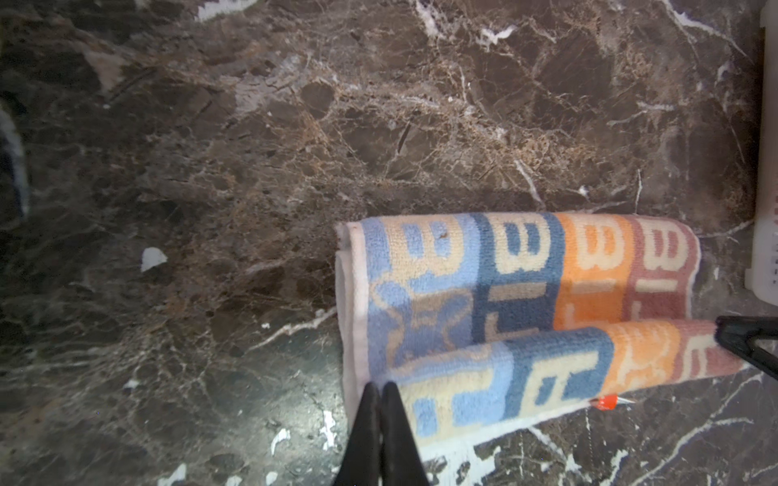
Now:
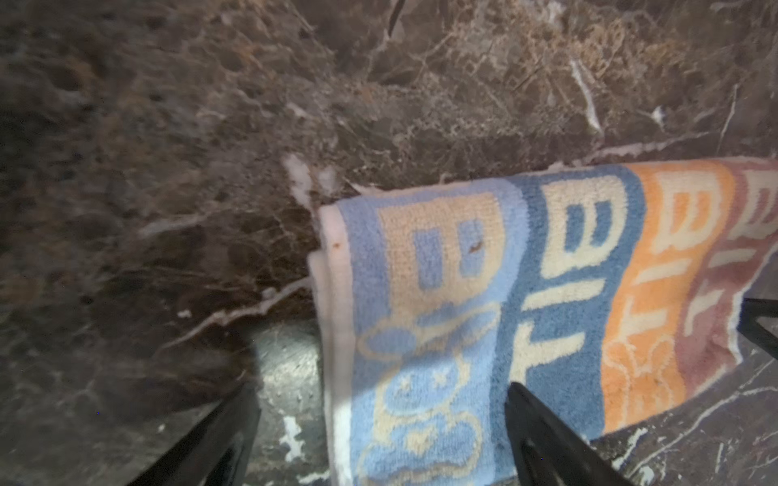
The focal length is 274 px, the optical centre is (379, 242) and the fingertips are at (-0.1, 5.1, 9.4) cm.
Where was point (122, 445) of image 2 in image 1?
[213, 424]
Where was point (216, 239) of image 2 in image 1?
[290, 275]
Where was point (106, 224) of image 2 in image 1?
[229, 265]
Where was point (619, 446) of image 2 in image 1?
[603, 467]
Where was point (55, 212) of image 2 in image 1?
[203, 258]
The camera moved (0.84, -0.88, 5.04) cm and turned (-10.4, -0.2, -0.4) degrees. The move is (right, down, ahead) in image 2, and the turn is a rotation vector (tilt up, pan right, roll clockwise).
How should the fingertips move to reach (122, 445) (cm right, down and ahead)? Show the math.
Match in image 1: (213, 424)
Lens distortion: small
With the camera's turn undone = (213, 424) rotated by (10.4, 0.2, 0.4) degrees = (229, 358)
Shift in x = 229 - 122 = 107 px
Pixels from centre = 229 - 379 = -150 px
Depth = (focal length * move right - pixels from centre * move ahead) / shift = (274 * 0.84 - (-150) * 5.04) / 107 = (230.16 - (-756)) / 107 = 986.16 / 107 = 9.2 cm
Right of the camera: about -8.7 cm
Down from the camera: about 6.4 cm
From the fingertips = (right, down, depth) - fingertips = (-8.7, 6.4, 9.2) - (-0.1, 5.1, 9.4) = (-8.6, 1.3, -0.2) cm
Would the fingertips close on that exact spot? no
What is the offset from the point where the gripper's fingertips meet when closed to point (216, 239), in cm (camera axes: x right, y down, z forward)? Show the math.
Match in image 1: (290, 275)
Lens distortion: small
With the camera's turn undone = (290, 275) rotated by (10.4, 0.2, 0.4) degrees = (291, 224)
Shift in x = 291 - 216 = 75 px
Pixels from centre = 291 - 379 = -88 px
Depth = (focal length * move right - pixels from centre * move ahead) / shift = (274 * 0.84 - (-88) * 5.04) / 75 = (230.16 - (-443.52)) / 75 = 673.68 / 75 = 9.0 cm
Right of the camera = (x - centre x) * depth / focal length = (216 - 379) * 9.0 / 274 = -5.4 cm
Down from the camera = (y - centre y) * depth / focal length = (239 - 242) * 9.0 / 274 = -0.1 cm
From the fingertips = (right, down, depth) - fingertips = (-5.4, -0.1, 9.0) - (-0.1, 5.1, 9.4) = (-5.3, -5.2, -0.4) cm
Would the fingertips close on that exact spot? no
